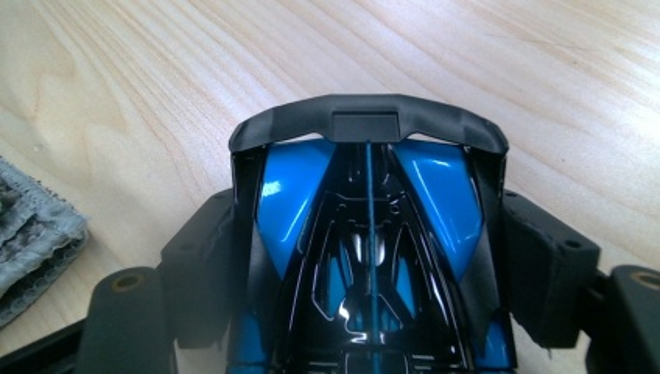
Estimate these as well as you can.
Tell which is farther away: pixel (203, 36) or pixel (193, 312).
(A) pixel (193, 312) (B) pixel (203, 36)
-> (B) pixel (203, 36)
Tell which is farther away: pixel (209, 240) or pixel (86, 92).
(A) pixel (86, 92) (B) pixel (209, 240)
-> (A) pixel (86, 92)
Tell which is farther away: pixel (458, 328) or pixel (178, 67).
(A) pixel (178, 67) (B) pixel (458, 328)
-> (A) pixel (178, 67)
Work out how far pixel (257, 267) is from the camera's viewpoint.
(A) 3.7 centimetres (B) 6.9 centimetres
-> (B) 6.9 centimetres
How distant is pixel (193, 312) from pixel (209, 240) (centimeters)?
-> 1.4 centimetres
